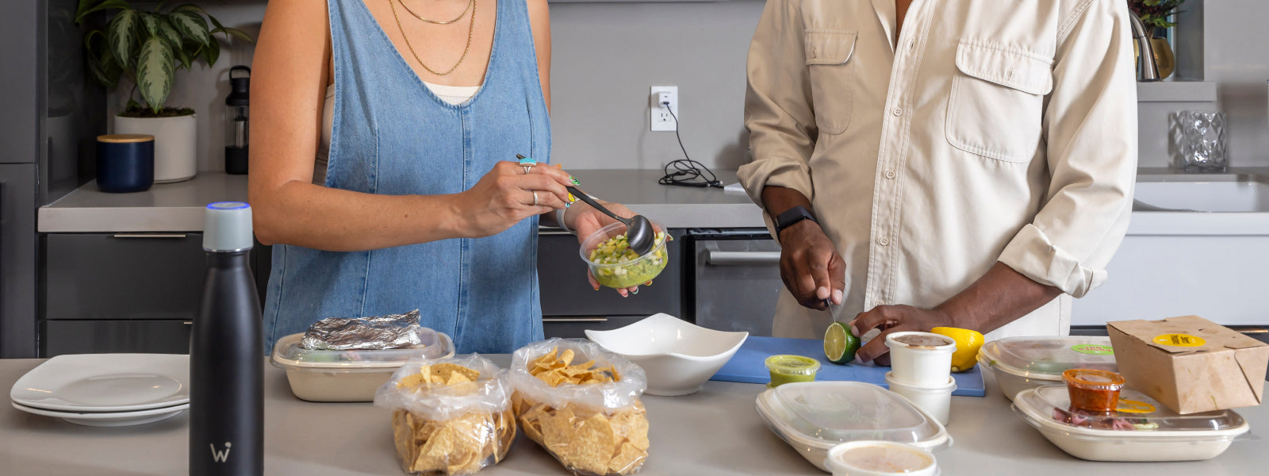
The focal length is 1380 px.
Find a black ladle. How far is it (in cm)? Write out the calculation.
Location: (632, 224)
Opposite edges: (517, 154), (655, 245)
Span in the image = sqrt((655 - 517)^2 + (245 - 154)^2) = 165 px
Real span ≈ 22.0 cm
Depth = focal length * real span / span in the image = 1380 * 22.0 / 165 = 184.0 cm
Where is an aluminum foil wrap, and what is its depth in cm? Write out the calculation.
Location: (367, 333)
Opposite edges: (300, 340), (431, 330)
Span in the image = sqrt((431 - 300)^2 + (340 - 330)^2) = 131 px
Real span ≈ 16.0 cm
Depth = focal length * real span / span in the image = 1380 * 16.0 / 131 = 168.5 cm
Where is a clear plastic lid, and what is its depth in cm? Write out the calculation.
Location: (1126, 416)
Opposite edges: (1014, 403), (1245, 425)
Span in the image = sqrt((1245 - 1014)^2 + (425 - 403)^2) = 232 px
Real span ≈ 25.5 cm
Depth = focal length * real span / span in the image = 1380 * 25.5 / 232 = 151.7 cm
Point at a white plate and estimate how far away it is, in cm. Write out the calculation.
Location: (105, 382)
Opposite edges: (9, 391), (188, 378)
Span in the image = sqrt((188 - 9)^2 + (391 - 378)^2) = 179 px
Real span ≈ 21.7 cm
Depth = focal length * real span / span in the image = 1380 * 21.7 / 179 = 167.3 cm
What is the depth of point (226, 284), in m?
1.309
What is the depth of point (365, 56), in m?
1.975
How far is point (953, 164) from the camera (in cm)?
210.7
